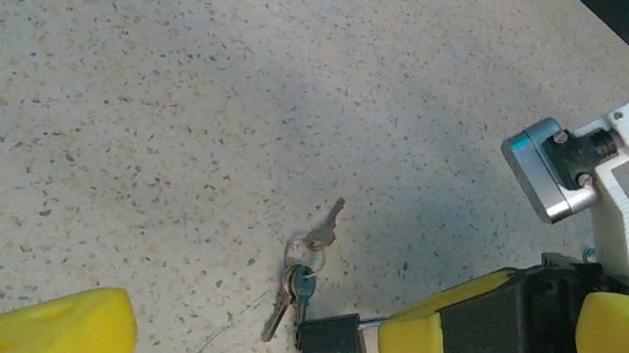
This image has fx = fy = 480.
TCP lateral offset to the small dark padlock at pixel (329, 352): Left: 11 millimeters.
the small dark padlock at pixel (329, 352) vertical misalignment, end effector frame: Down: 116 millimeters.
the small dark padlock at pixel (329, 352) forward offset from the gripper tips along the approach axis: 87 millimeters.
